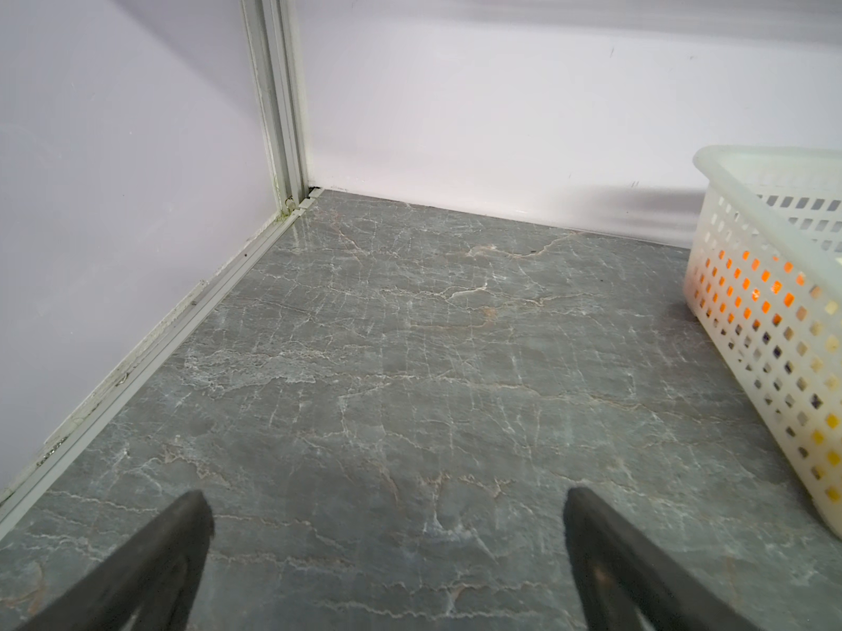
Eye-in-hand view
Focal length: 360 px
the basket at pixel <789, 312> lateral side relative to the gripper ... right
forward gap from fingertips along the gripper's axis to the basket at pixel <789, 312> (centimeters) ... 11.1
